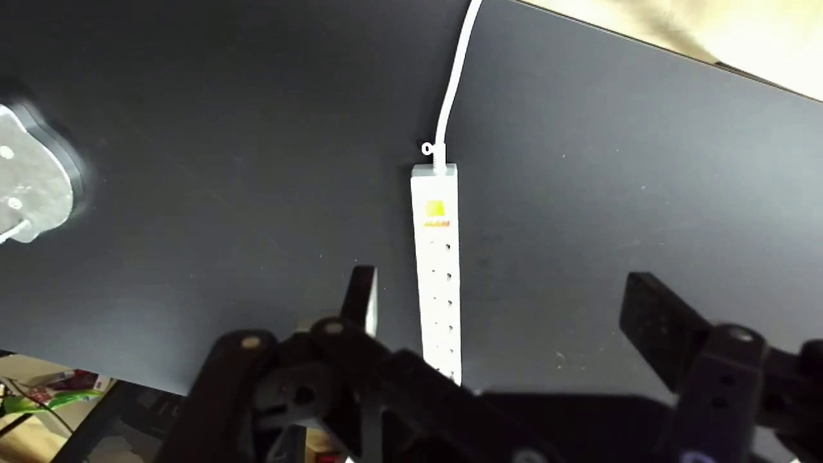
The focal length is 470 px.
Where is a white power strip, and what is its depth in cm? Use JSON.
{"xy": [433, 184], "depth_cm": 50.4}
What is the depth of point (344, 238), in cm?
59.6
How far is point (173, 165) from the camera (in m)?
0.56
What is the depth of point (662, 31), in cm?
44.8
